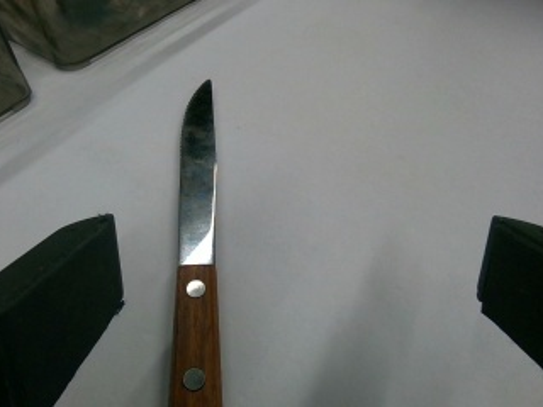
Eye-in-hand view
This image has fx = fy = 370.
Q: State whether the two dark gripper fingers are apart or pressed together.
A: Apart
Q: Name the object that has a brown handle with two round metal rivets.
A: It is a knife.
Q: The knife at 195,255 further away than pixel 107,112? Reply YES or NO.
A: NO
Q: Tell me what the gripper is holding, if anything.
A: The gripper isn't holding anything.
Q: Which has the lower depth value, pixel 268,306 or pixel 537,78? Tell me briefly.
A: Pixel 268,306 is closest.
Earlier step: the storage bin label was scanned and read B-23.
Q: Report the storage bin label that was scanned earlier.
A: B-23
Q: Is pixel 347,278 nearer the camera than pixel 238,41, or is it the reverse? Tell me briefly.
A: Pixel 347,278 is in front.
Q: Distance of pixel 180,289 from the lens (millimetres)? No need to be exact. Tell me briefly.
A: Depth: 121 mm.
